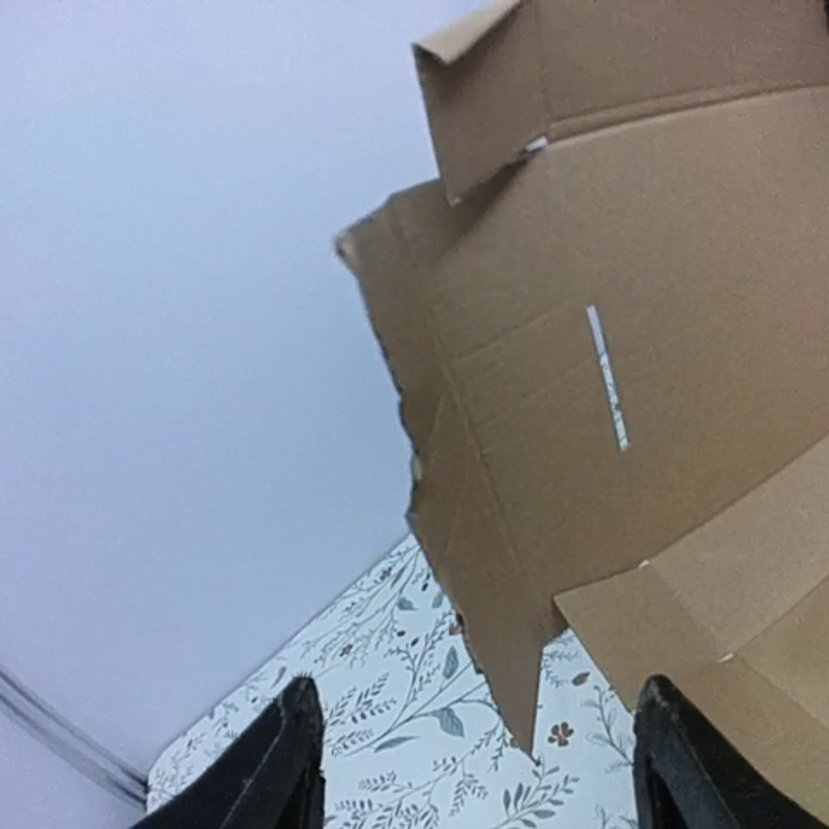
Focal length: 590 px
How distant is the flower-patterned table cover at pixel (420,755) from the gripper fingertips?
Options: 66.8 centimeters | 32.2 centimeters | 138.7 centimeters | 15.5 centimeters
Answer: 32.2 centimeters
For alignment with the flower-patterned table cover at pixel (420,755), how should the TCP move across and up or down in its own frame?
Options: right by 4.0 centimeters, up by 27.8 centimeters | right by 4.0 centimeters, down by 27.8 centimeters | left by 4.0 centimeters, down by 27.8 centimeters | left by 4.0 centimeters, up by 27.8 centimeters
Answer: left by 4.0 centimeters, down by 27.8 centimeters
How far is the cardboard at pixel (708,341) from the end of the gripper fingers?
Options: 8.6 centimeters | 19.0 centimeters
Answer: 19.0 centimeters
